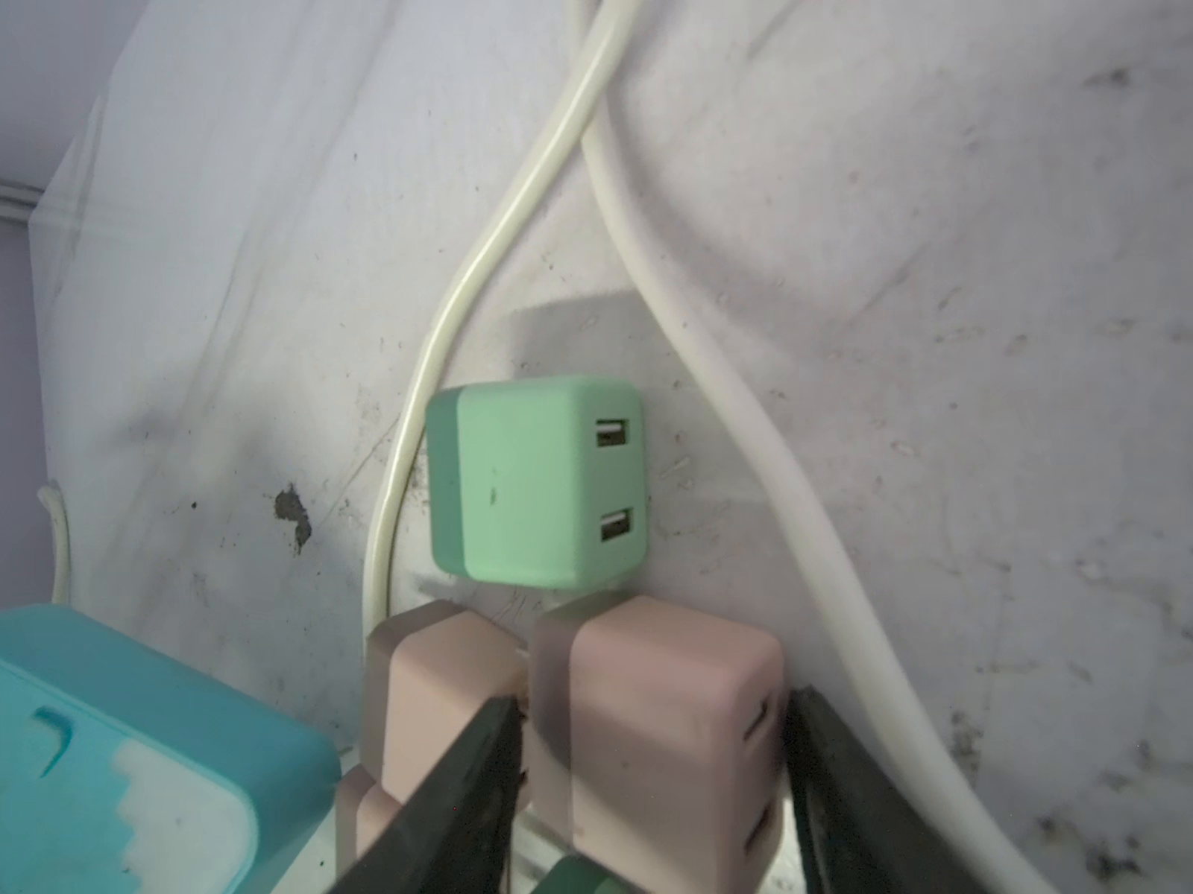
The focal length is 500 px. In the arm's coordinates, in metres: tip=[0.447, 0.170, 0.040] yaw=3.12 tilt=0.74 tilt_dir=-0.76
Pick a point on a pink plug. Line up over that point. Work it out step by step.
Pink plug: at (660, 736)
Spot straight below the gripper: (642, 719)
Error right in the picture ≈ 0.010 m
Error up in the picture ≈ 0.003 m
Picture right, in the arm's axes = (cos(yaw), sin(yaw)) = (cos(3.12), sin(3.12)) = (-1.000, 0.022)
Picture up, in the arm's axes = (-sin(yaw), cos(yaw)) = (-0.022, -1.000)
Move = error right · picture right + error up · picture up = 0.010 · (-1.000, 0.022) + 0.003 · (-0.022, -1.000) = (-0.010, -0.003) m
Goal = tip + move = (0.447, 0.170) + (-0.010, -0.003) = (0.437, 0.167) m
Distance to move = √((-0.010)² + (-0.003)²) = 0.010 m
Lined up already (within 0.02 m)? 0.010 < 0.02, so yes
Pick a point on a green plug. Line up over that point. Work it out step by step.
Green plug: at (537, 483)
Spot straight below the gripper: (642, 719)
Error right in the picture ≈ -0.022 m
Error up in the picture ≈ 0.041 m
Picture right, in the arm's axes = (cos(yaw), sin(yaw)) = (cos(3.12), sin(3.12)) = (-1.000, 0.022)
Picture up, in the arm's axes = (-sin(yaw), cos(yaw)) = (-0.022, -1.000)
Move = error right · picture right + error up · picture up = -0.022 · (-1.000, 0.022) + 0.041 · (-0.022, -1.000) = (0.021, -0.041) m
Goal = tip + move = (0.447, 0.170) + (0.021, -0.041) = (0.468, 0.129) m
Distance to move = √(0.021² + (-0.041)²) = 0.046 m
Lined up already (within 0.02 m)? 0.046 ≥ 0.02, so no
